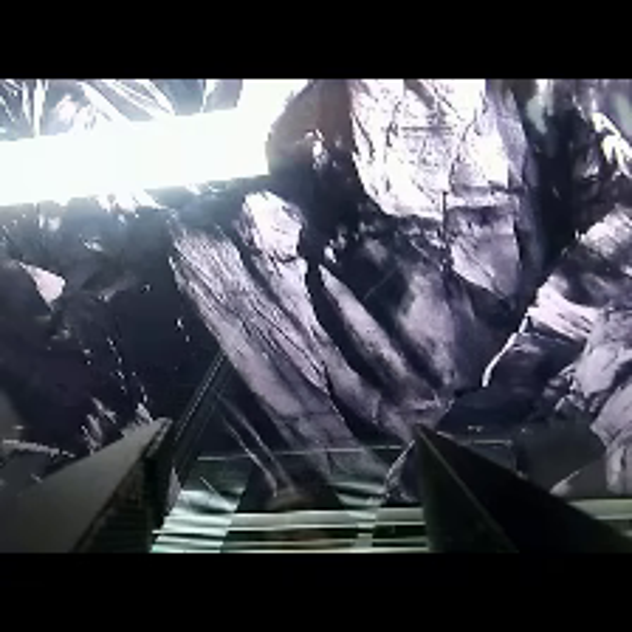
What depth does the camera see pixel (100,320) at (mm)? 354 millimetres
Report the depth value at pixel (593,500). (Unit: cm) 34.8 centimetres
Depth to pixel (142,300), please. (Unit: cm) 34.2 centimetres
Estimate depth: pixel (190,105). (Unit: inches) 11.3 inches
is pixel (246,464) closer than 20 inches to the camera yes
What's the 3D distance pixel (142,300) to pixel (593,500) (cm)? 26.4 centimetres
